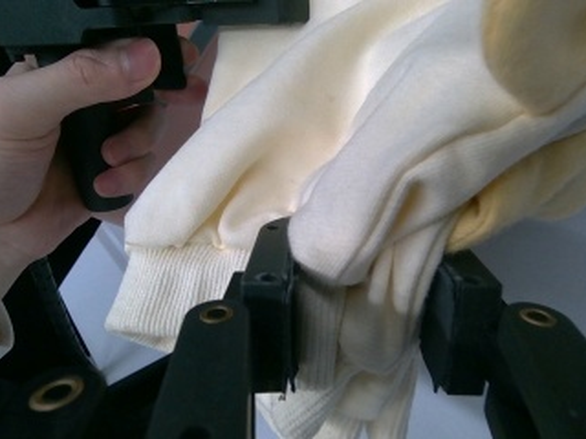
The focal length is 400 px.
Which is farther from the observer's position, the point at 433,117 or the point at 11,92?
the point at 11,92

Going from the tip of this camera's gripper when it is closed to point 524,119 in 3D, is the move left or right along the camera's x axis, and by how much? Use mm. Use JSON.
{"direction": "right", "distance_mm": 27}

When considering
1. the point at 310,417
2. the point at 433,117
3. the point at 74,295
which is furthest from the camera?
the point at 74,295

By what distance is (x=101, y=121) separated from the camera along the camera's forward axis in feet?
0.619

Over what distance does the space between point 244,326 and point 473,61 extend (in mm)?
59

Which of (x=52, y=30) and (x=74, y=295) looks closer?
(x=52, y=30)

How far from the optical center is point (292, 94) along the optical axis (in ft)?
0.306

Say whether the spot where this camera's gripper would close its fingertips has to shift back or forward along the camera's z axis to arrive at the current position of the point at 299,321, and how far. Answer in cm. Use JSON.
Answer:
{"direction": "back", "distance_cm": 2.8}

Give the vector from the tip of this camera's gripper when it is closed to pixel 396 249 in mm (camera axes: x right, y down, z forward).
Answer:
(7, 0, -31)

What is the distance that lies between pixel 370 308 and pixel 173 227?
0.054 metres

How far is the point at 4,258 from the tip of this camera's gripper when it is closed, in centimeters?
17.8

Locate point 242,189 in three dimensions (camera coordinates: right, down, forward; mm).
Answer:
(-13, -8, 101)

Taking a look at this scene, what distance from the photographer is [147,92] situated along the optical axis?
18.5 cm

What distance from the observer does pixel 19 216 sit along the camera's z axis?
0.618ft

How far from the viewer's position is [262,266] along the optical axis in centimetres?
7.7

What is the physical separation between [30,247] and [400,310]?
0.191 meters

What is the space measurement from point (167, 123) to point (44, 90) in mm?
75

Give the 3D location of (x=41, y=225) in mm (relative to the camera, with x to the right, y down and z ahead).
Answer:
(-121, 3, 197)

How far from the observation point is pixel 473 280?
73mm

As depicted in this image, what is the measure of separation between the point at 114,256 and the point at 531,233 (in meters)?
0.372

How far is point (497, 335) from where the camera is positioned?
0.066 m

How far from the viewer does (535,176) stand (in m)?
0.077

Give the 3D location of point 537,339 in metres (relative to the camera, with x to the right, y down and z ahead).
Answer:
(0.038, 0.019, 0.060)

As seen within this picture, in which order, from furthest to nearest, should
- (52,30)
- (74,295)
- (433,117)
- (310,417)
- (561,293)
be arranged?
1. (74,295)
2. (561,293)
3. (52,30)
4. (310,417)
5. (433,117)

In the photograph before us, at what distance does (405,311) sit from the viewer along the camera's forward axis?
0.082 m

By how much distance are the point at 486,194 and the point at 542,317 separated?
0.081ft

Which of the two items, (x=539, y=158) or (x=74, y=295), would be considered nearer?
(x=539, y=158)
